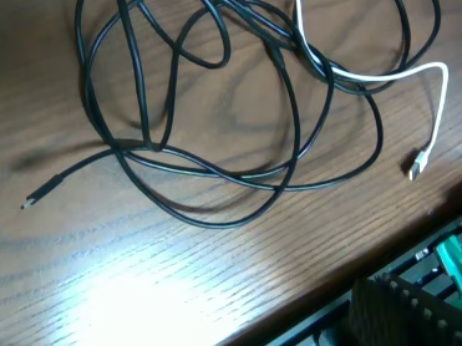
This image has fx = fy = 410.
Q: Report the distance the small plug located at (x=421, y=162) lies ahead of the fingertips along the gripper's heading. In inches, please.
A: 9.9 inches
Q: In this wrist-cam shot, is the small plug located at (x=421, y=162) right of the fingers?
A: yep
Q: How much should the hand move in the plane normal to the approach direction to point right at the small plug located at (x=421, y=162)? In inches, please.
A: right 8.8 inches / down 3.7 inches
